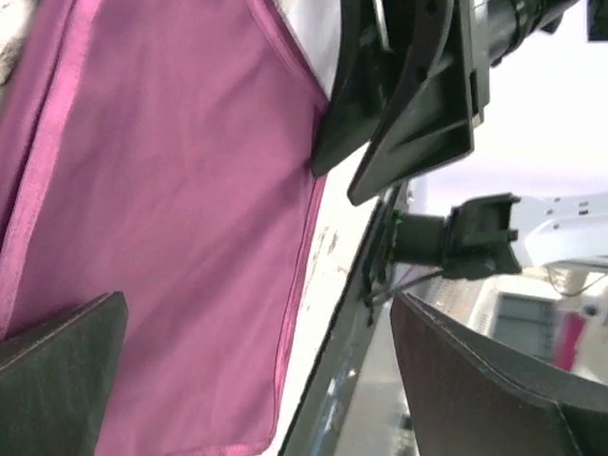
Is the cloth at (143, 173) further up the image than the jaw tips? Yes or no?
Yes.

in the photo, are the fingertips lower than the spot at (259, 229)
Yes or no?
Yes.

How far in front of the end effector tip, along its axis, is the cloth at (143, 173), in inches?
Approximately 2.1 inches.

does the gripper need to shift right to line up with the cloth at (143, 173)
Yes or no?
no

